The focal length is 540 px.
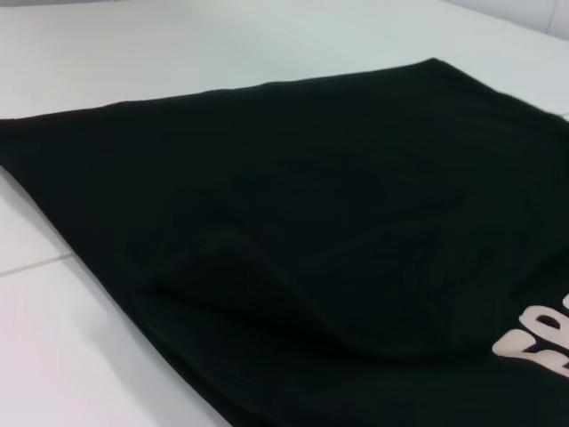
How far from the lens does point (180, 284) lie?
11.29 inches

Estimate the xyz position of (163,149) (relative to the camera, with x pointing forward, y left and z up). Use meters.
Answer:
(0.430, 0.092, 0.053)

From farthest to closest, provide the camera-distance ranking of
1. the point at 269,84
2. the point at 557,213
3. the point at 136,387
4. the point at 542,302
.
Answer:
the point at 269,84 > the point at 557,213 > the point at 542,302 > the point at 136,387

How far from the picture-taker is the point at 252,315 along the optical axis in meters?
0.28

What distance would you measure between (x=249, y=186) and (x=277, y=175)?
0.03 m

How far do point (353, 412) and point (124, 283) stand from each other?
14.2 cm

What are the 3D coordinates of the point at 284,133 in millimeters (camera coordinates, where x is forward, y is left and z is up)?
(476, -5, 73)

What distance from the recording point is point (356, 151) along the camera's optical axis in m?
0.46

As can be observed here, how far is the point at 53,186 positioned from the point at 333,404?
24.3 centimetres

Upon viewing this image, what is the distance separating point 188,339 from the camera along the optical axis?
0.883ft

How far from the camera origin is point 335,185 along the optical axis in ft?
1.35

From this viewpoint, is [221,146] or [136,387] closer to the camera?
[136,387]

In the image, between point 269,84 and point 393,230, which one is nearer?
point 393,230

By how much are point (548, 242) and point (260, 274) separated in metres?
0.21

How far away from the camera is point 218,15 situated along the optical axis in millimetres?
758

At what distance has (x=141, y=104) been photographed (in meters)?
0.49

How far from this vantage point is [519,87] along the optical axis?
0.64 metres

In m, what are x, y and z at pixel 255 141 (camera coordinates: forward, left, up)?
(0.458, 0.019, 0.063)

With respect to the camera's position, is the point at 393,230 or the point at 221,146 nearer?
the point at 393,230

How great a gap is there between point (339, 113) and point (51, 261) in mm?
309

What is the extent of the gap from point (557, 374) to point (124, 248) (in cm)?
24.4

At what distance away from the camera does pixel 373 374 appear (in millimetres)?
260

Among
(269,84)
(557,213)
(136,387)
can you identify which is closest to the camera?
(136,387)
